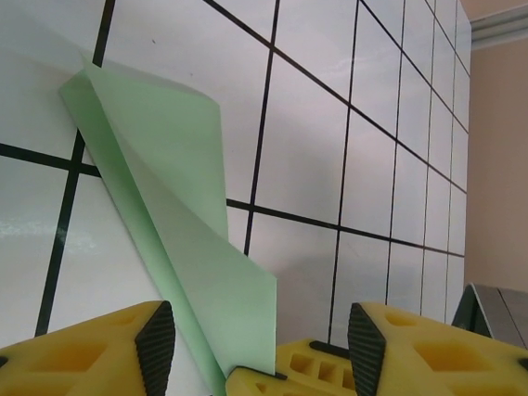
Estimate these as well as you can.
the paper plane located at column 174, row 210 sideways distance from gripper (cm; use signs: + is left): 4
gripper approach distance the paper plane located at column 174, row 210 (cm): 7
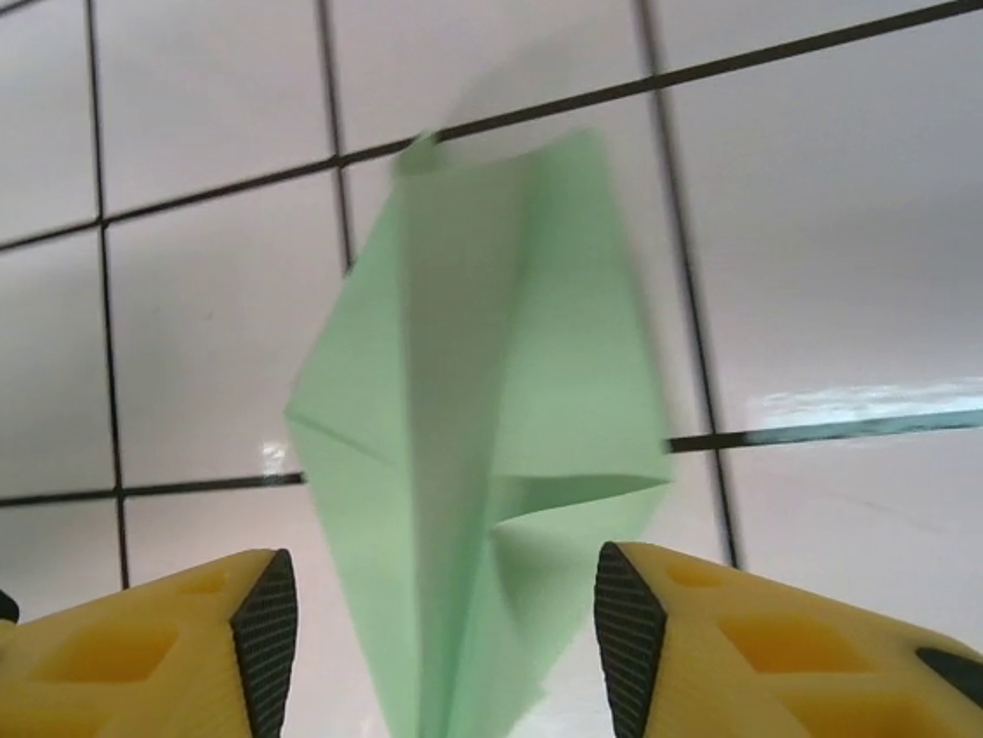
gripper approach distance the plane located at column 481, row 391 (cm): 11
